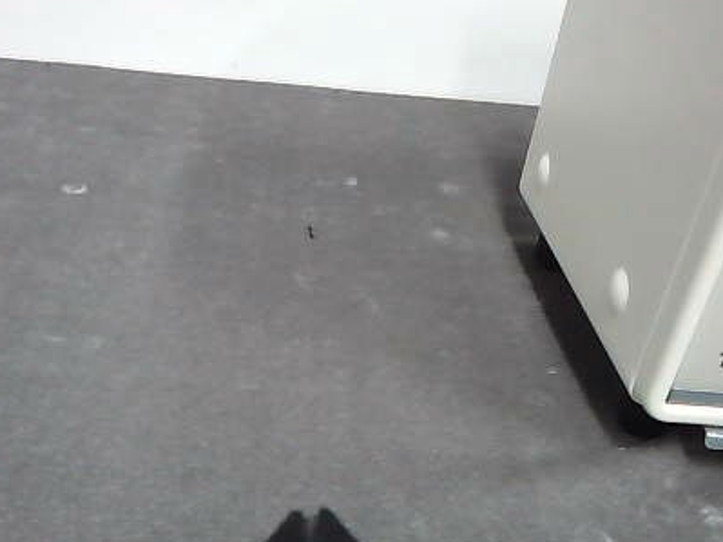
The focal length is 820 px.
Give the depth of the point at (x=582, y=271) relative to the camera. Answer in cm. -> Approximately 38.0 cm
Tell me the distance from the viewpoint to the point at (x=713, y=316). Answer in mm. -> Approximately 294 mm
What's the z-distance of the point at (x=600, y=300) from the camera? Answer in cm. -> Approximately 35.5 cm
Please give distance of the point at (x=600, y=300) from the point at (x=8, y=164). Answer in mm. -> Approximately 367 mm
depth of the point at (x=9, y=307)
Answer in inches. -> Approximately 14.7 in
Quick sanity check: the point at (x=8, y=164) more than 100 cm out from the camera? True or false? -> False
